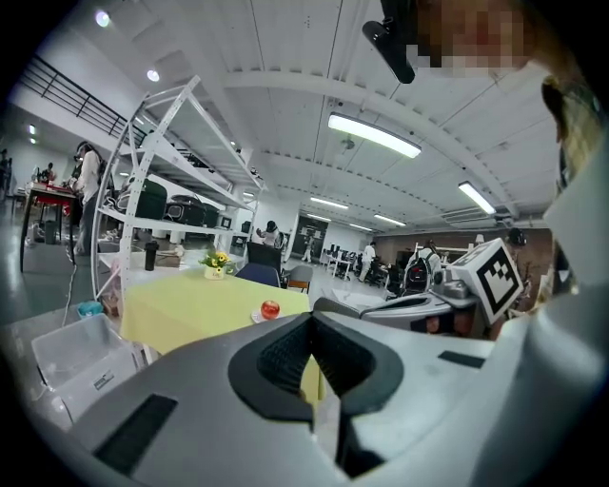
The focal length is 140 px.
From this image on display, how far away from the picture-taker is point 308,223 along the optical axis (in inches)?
234.13

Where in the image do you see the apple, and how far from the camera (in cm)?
[270,309], 54.3 cm

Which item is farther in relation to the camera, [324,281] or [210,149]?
[324,281]

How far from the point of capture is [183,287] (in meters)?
0.57

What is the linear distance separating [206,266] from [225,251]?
6.405ft

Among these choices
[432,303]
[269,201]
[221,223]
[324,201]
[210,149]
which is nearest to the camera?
[432,303]

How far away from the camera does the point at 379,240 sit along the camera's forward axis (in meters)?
5.89

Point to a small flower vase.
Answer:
[218,266]

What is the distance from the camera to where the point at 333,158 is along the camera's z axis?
8.845 ft

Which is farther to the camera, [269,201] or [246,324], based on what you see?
[269,201]

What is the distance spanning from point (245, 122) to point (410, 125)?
2.50 metres

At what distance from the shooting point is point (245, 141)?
2.23 meters

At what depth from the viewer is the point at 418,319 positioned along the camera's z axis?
0.391 ft

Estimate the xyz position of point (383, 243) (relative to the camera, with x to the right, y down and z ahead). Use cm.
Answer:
(316.9, 3.9, 559.1)

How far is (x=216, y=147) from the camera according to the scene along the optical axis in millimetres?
1179

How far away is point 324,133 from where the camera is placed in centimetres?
204.1

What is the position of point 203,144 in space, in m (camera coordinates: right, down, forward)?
(-1.073, -1.009, 1.117)

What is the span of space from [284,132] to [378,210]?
13.630 feet

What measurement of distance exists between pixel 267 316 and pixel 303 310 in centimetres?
26.1

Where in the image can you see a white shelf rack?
(129,215)
